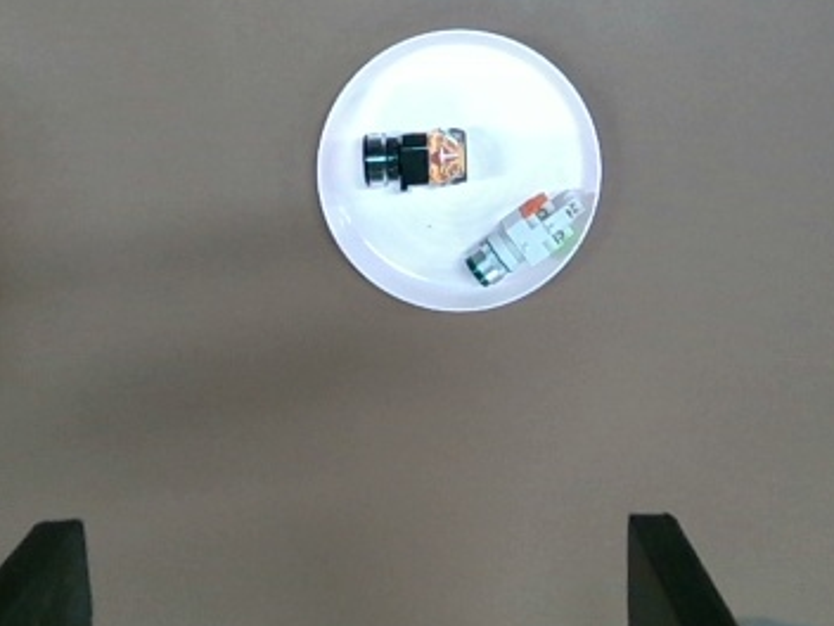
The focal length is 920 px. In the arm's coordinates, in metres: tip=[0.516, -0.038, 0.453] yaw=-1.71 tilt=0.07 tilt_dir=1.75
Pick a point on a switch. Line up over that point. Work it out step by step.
Switch: at (418, 162)
Spot straight below the gripper: (438, 196)
Error right in the image ≈ -0.013 m
Error up in the image ≈ 0.024 m
Image right, in the arm's axes = (cos(yaw), sin(yaw)) = (cos(-1.71), sin(-1.71)) = (-0.139, -0.990)
Image up, in the arm's axes = (-sin(yaw), cos(yaw)) = (0.990, -0.139)
Move = error right * image right + error up * image up = -0.013 * (-0.139, -0.990) + 0.024 * (0.990, -0.139) = (0.026, 0.010) m
Target = tip + move = (0.516, -0.038) + (0.026, 0.010) = (0.542, -0.028) m
Length of the move = sqrt(0.026^2 + 0.010^2) = 0.028 m
Already lined up (within 0.02 m)? 0.028 >= 0.02, so no
